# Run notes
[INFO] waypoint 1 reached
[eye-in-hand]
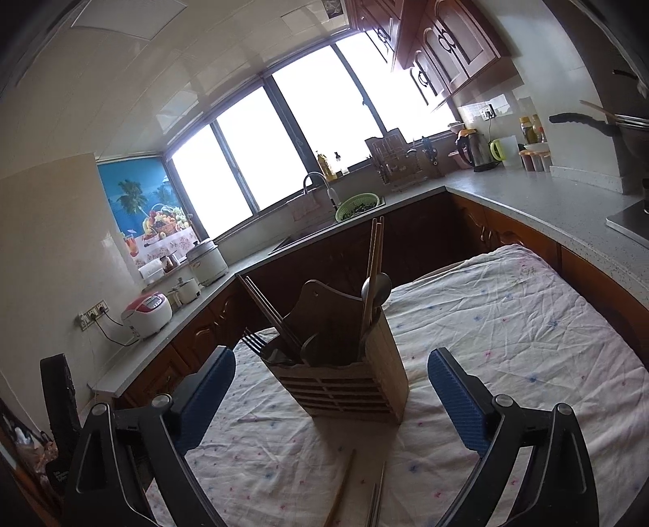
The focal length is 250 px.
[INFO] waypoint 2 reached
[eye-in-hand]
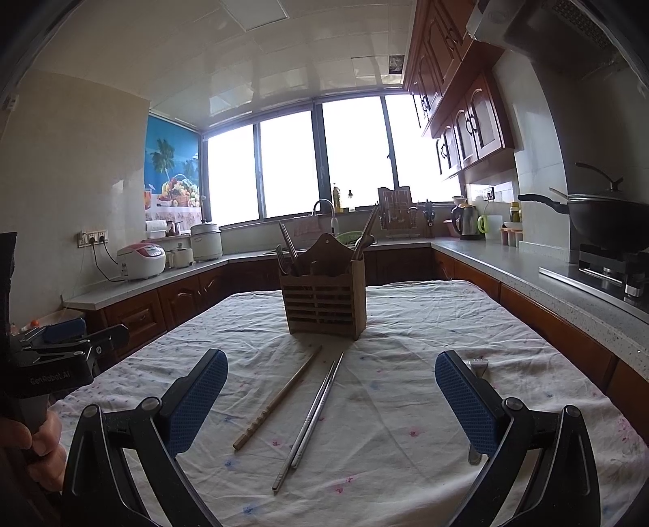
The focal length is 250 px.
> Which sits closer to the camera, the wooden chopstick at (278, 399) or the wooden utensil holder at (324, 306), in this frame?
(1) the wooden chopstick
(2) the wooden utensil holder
1
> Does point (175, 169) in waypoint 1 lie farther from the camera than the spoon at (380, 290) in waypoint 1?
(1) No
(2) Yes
2
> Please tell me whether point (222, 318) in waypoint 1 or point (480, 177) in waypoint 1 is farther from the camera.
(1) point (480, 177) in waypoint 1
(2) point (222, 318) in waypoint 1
2
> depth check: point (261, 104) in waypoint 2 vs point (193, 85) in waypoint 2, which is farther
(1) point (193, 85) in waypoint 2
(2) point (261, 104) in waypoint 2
2
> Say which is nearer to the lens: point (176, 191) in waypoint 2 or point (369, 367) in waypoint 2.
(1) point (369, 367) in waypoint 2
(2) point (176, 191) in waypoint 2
1
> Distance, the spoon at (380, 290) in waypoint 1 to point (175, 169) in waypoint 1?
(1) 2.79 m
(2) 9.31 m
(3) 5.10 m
1
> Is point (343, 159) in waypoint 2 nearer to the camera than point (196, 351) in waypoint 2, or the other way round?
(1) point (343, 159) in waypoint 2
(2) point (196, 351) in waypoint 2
2
